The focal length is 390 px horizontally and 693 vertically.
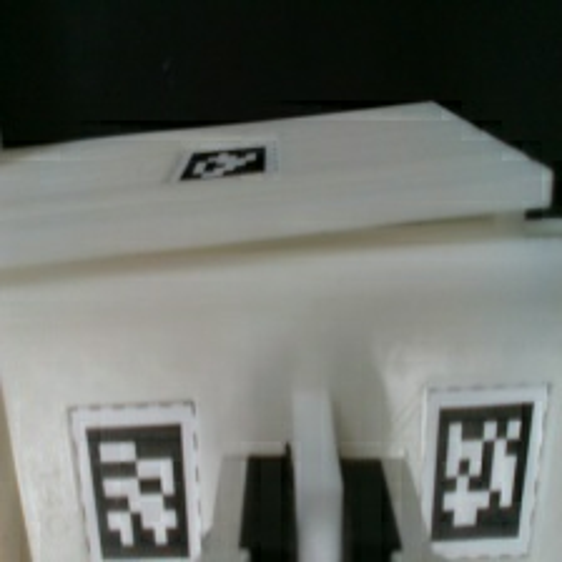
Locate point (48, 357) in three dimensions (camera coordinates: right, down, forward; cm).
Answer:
(-4.4, 0.8, 7.3)

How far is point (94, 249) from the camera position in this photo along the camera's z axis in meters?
0.073

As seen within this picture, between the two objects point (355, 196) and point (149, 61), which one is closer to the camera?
point (355, 196)

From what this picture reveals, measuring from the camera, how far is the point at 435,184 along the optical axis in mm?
74

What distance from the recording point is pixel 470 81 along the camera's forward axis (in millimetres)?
124

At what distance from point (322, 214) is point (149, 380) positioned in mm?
37

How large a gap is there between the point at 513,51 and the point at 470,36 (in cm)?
1.4

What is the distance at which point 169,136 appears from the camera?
0.119 metres

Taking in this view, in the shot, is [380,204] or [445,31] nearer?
[380,204]

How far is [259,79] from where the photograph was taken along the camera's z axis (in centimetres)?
12.2

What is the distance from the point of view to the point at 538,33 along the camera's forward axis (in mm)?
122

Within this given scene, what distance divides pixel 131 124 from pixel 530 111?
0.126 meters

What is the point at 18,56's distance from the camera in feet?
0.386

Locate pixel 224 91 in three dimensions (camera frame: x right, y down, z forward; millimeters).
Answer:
(-19, -32, 122)

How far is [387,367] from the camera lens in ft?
0.251

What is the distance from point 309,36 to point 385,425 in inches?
2.83

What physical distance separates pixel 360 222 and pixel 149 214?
39 mm

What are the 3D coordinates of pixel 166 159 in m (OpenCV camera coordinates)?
(-0.025, -0.014, 0.085)

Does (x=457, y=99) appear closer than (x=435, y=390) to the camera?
No

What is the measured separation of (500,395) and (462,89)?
0.218 feet

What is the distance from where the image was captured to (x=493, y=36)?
12.2 cm
